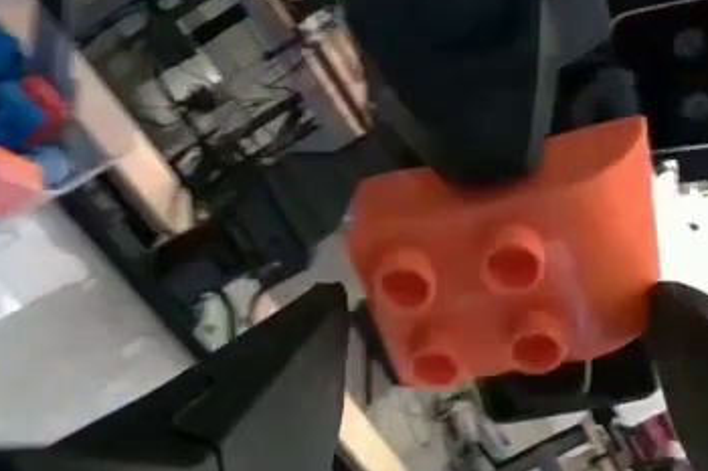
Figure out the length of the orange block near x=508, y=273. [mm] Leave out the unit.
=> 47
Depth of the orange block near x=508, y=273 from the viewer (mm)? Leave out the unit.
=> 104
